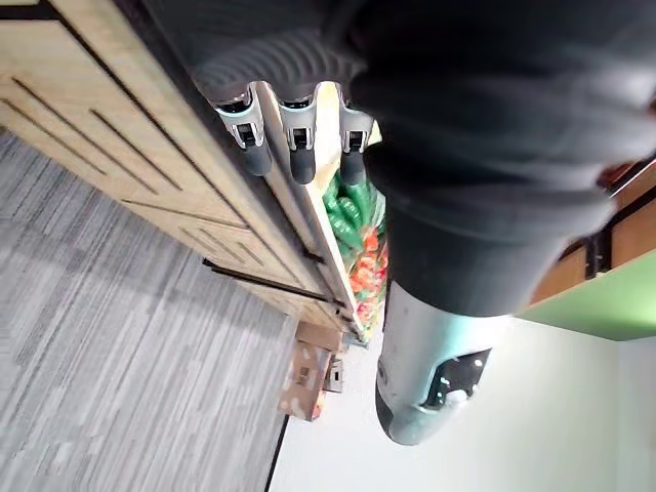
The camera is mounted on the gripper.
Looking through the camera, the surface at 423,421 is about 0.11 meters away.
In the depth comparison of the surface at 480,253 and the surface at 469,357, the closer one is the surface at 480,253.
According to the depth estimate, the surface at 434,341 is 0.09 meters from the camera.
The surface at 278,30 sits 0.07 meters from the camera.
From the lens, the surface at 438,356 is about 0.09 meters away.
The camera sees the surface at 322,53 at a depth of 0.07 meters.
